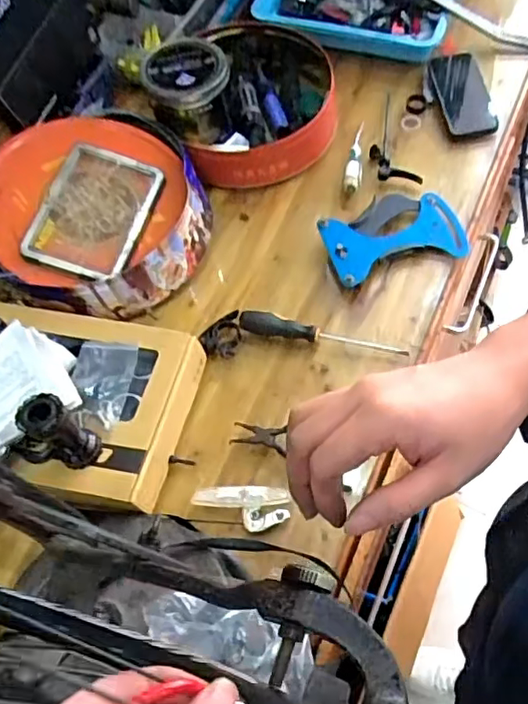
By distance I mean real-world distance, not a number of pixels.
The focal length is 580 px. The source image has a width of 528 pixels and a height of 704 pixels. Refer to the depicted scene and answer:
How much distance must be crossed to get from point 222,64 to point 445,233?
0.406 m

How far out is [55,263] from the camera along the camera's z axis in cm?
82.8

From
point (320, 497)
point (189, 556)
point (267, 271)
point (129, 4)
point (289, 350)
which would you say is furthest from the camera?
point (129, 4)

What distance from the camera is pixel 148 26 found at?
43.20 inches

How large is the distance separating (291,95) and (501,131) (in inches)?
13.96

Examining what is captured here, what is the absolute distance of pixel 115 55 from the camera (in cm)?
106.5

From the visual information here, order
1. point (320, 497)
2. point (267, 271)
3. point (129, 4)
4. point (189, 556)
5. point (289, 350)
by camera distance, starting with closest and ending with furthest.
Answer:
point (320, 497) < point (189, 556) < point (289, 350) < point (267, 271) < point (129, 4)

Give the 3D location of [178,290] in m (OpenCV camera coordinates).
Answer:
(-0.109, -0.076, 0.875)

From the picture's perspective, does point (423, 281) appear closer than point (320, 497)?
No

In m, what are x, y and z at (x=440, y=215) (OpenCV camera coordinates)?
(0.266, -0.195, 0.864)

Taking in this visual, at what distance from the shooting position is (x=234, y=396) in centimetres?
76.5

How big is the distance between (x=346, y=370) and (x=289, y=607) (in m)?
0.510

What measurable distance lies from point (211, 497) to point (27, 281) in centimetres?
36.4

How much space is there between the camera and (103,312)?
0.833m

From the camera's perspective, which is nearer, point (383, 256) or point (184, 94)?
point (383, 256)

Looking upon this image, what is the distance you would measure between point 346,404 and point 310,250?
61.6 cm

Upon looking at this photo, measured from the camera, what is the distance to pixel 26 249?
2.723 feet

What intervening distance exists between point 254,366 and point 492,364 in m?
0.494

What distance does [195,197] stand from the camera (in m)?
0.868

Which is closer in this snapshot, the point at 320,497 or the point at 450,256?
the point at 320,497

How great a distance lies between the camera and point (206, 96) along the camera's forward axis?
93.0 centimetres

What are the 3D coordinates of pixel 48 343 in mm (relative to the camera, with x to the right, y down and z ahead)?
(-239, 0, 739)

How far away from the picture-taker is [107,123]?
0.909 m
